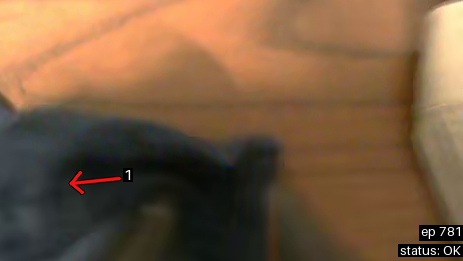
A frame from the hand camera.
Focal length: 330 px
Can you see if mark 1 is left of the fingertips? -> yes
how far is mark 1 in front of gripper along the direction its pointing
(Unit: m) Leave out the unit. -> 0.034
